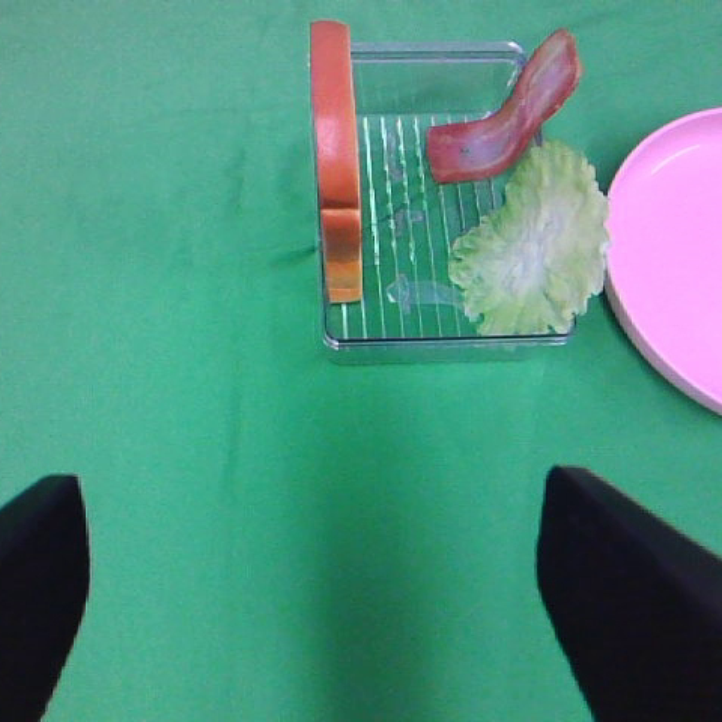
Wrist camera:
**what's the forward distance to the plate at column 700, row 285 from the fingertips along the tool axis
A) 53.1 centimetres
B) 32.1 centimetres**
B)

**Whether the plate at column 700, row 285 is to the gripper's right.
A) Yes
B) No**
A)

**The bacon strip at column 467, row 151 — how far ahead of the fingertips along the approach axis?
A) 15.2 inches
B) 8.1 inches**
A)

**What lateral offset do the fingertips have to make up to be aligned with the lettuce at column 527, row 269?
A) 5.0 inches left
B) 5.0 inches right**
B)

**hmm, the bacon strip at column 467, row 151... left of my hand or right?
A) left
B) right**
B)

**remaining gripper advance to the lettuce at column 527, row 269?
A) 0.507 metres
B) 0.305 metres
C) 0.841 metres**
B)

